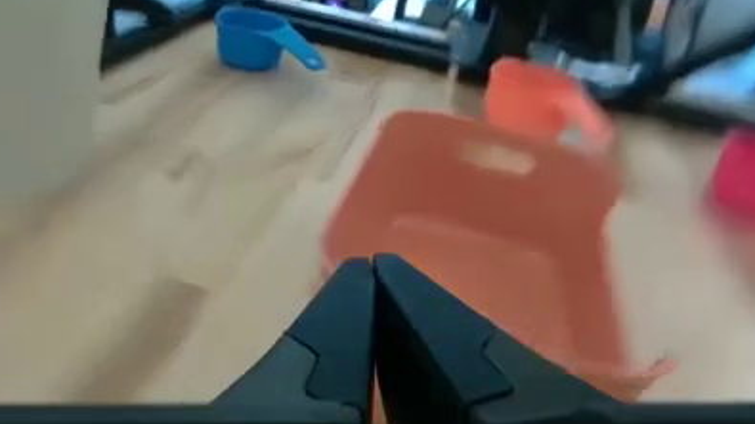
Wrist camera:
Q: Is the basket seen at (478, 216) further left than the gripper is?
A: No
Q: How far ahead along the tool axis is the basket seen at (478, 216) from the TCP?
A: 0.270 m
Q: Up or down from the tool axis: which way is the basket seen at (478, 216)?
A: Down
